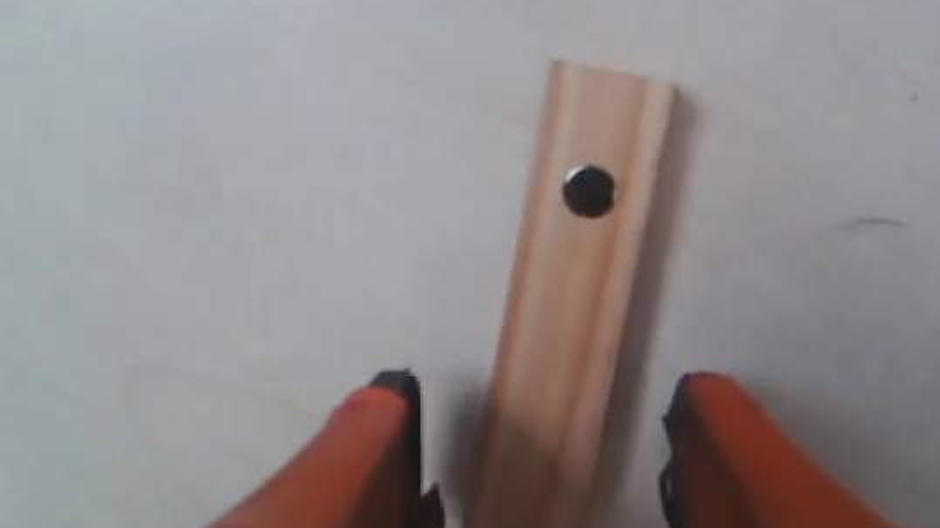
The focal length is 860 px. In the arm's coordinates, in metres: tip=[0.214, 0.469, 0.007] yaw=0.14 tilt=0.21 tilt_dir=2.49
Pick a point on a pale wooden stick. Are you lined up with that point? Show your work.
Pale wooden stick: at (583, 258)
Going straight down, the gripper lands at: (555, 421)
Gap right in the picture: about 0.003 m
Gap up in the picture: about 0.024 m
Picture right, in the arm's axes = (cos(yaw), sin(yaw)) = (cos(0.14), sin(0.14)) = (0.990, 0.140)
Picture up, in the arm's axes = (-sin(yaw), cos(yaw)) = (-0.140, 0.990)
Move = gap right * picture right + gap up * picture up = 0.003 * (0.990, 0.140) + 0.024 * (-0.140, 0.990) = (0.000, 0.024) m
Goal = tip + move = (0.214, 0.469) + (0.000, 0.024) = (0.214, 0.493) m
Length of the move = sqrt(0.000^2 + 0.024^2) = 0.024 m
Lined up (within 0.02 m)? 0.024 >= 0.02, so no
